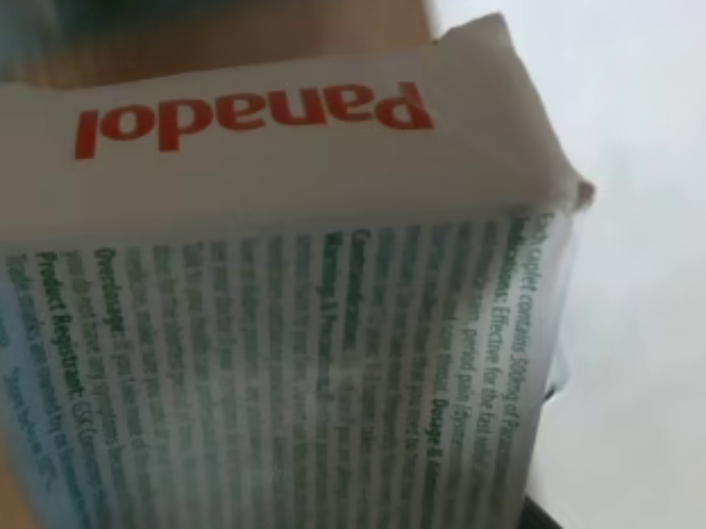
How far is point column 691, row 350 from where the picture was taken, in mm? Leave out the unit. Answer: 595
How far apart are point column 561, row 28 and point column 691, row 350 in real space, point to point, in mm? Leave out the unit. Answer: 269
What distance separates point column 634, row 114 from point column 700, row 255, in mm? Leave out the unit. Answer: 113
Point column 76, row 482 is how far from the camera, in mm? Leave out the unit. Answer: 63
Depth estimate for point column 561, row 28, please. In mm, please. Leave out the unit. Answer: 544
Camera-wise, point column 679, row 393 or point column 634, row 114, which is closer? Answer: point column 634, row 114
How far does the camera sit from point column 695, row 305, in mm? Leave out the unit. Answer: 574
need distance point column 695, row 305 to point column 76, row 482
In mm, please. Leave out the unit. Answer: 583
